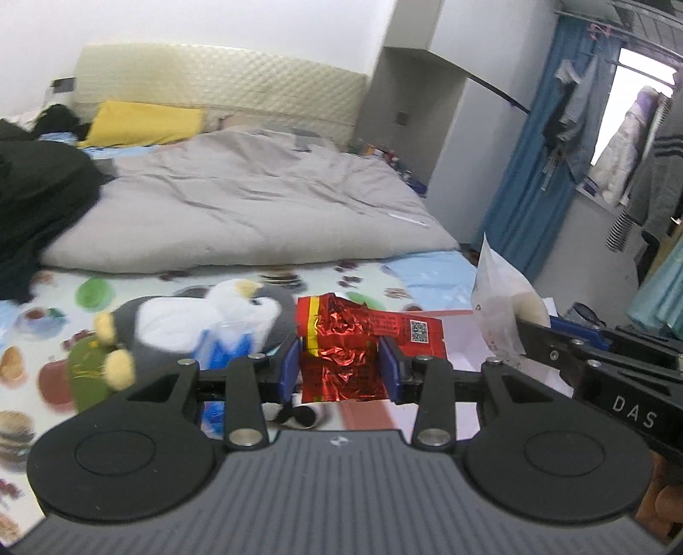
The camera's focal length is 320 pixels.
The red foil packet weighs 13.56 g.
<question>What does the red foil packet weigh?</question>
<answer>13.56 g</answer>
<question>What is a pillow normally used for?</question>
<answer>Sleeping</answer>
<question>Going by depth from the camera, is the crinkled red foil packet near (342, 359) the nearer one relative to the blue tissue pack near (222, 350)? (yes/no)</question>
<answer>yes</answer>
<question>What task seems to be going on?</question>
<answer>Gripping a shiny packet</answer>
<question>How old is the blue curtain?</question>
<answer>I can't tell the curtain's age from a photo.</answer>
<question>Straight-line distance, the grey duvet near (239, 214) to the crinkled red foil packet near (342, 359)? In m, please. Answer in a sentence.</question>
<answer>The actual distance between the grey duvet near (239, 214) and the crinkled red foil packet near (342, 359) is close to 0.650 metres.</answer>
